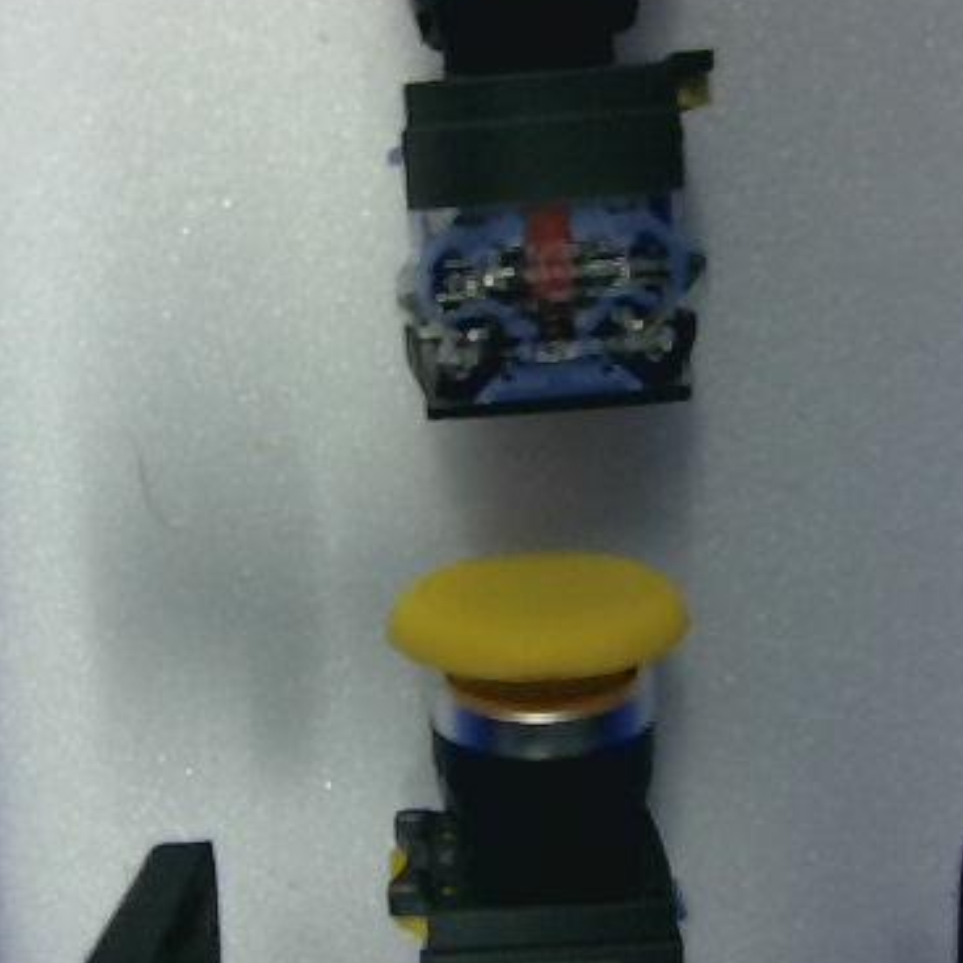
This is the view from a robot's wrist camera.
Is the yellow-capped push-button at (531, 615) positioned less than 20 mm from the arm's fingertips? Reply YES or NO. NO
